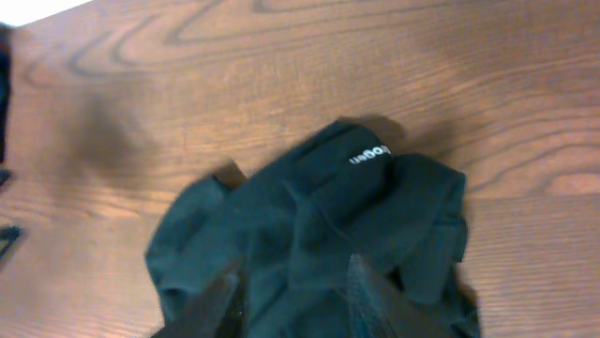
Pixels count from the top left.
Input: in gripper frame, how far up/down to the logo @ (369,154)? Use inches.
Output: 1.4 inches down.
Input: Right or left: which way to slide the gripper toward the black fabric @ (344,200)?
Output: Right.
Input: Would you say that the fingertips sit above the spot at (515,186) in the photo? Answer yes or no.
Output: No.
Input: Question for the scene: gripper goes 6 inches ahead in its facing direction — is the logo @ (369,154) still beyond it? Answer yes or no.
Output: Yes.
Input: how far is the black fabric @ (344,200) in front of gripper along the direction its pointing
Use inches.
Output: 6.6 inches.
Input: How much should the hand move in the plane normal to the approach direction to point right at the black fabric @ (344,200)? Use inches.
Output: 1.6 inches right and 2.8 inches down.
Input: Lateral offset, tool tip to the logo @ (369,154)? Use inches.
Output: 2.6 inches right.
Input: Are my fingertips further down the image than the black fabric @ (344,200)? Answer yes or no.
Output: Yes.
